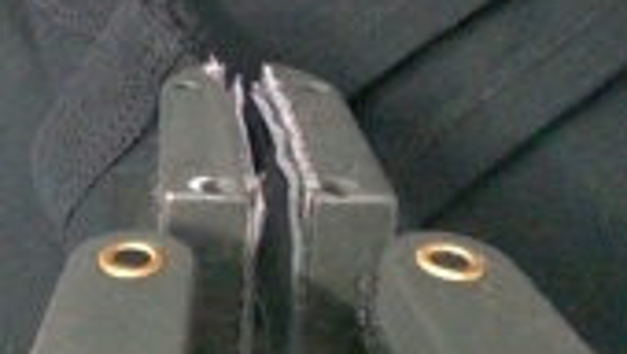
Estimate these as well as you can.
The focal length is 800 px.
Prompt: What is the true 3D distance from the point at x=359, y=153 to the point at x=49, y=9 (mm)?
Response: 113 mm.

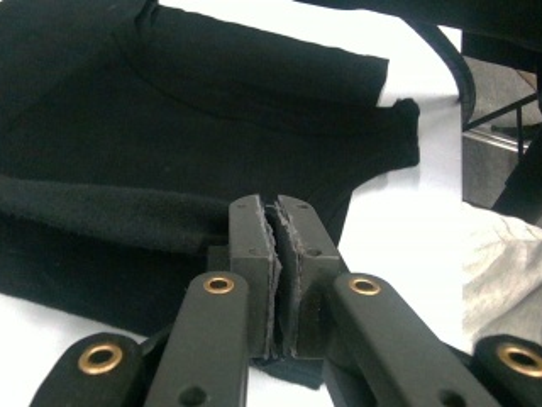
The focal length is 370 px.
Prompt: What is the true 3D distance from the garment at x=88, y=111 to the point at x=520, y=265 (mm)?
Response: 337 mm.

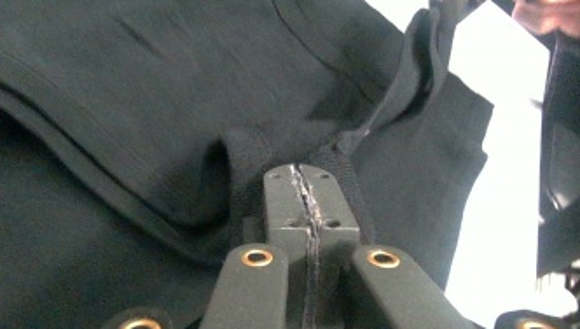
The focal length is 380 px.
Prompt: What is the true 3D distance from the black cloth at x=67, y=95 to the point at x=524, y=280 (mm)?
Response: 288 mm.

